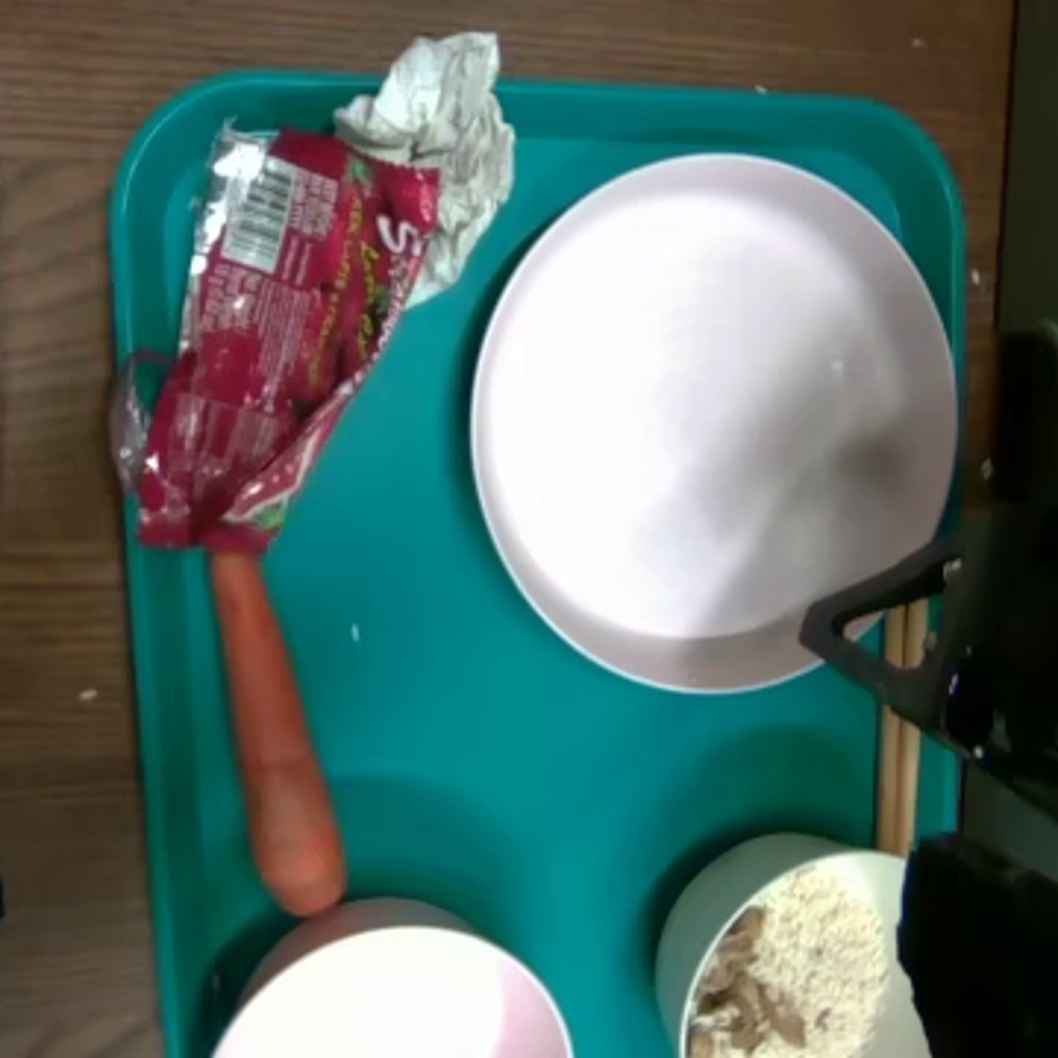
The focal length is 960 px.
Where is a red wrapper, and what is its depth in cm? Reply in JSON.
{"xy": [315, 254], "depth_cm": 29.3}
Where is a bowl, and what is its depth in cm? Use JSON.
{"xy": [759, 865], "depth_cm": 34.1}
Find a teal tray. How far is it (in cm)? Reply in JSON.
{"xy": [545, 783], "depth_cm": 35.1}
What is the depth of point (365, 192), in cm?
28.0
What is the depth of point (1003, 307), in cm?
37.9
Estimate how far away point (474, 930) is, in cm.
31.5
